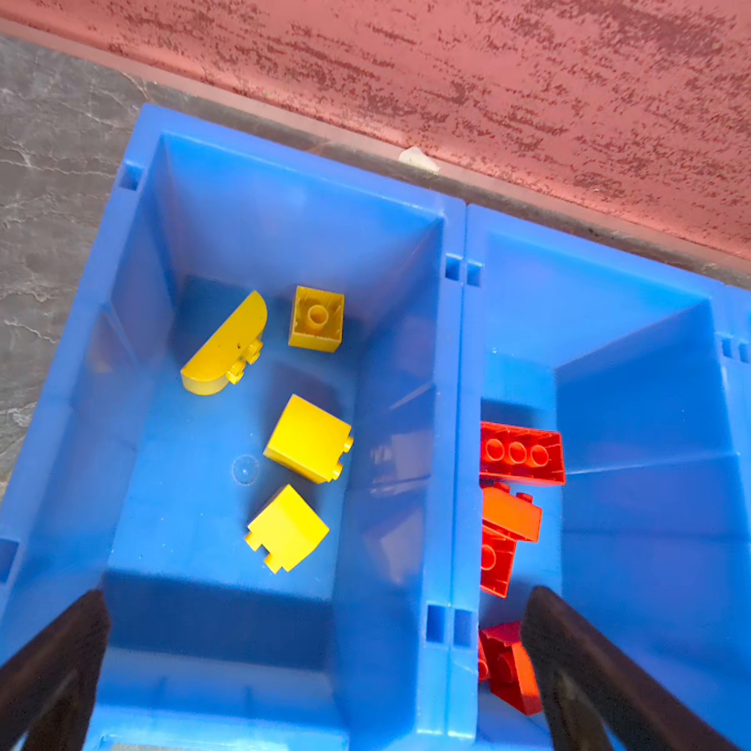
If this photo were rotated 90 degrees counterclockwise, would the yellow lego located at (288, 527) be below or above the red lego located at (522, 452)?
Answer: Below
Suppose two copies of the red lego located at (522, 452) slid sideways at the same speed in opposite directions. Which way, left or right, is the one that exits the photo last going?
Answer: Left
